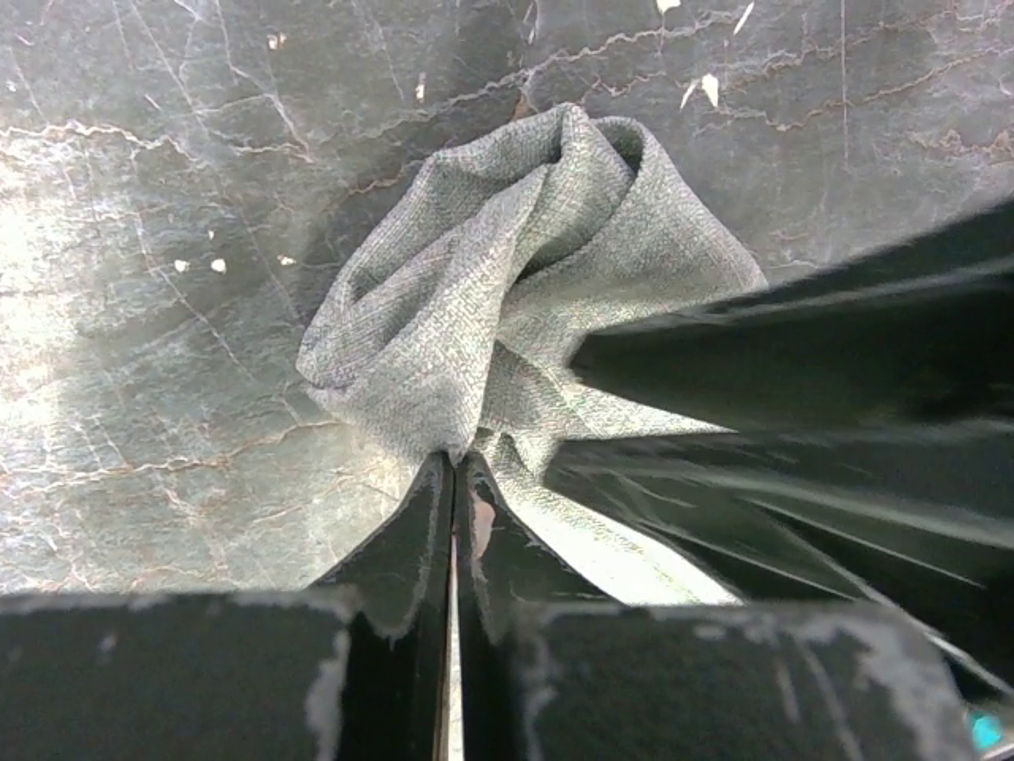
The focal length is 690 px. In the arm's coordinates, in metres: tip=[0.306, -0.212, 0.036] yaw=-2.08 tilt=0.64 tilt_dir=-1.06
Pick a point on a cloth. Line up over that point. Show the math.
Cloth: pixel (548, 238)
Where the gripper would land: (417, 423)
Gap right in the image ≈ 0.020 m
Gap up in the image ≈ 0.049 m
Image right, in the arm's axes = (cos(yaw), sin(yaw)) = (cos(-2.08), sin(-2.08)) = (-0.487, -0.873)
Image up, in the arm's axes = (-sin(yaw), cos(yaw)) = (0.873, -0.487)
Move = gap right × image right + gap up × image up = 0.020 × (-0.487, -0.873) + 0.049 × (0.873, -0.487) = (0.033, -0.041) m
Goal = tip + move = (0.306, -0.212) + (0.033, -0.041) = (0.339, -0.253) m
Length of the move = √(0.033² + (-0.041)²) = 0.053 m
Lined up already (within 0.02 m)? 0.053 ≥ 0.02, so no
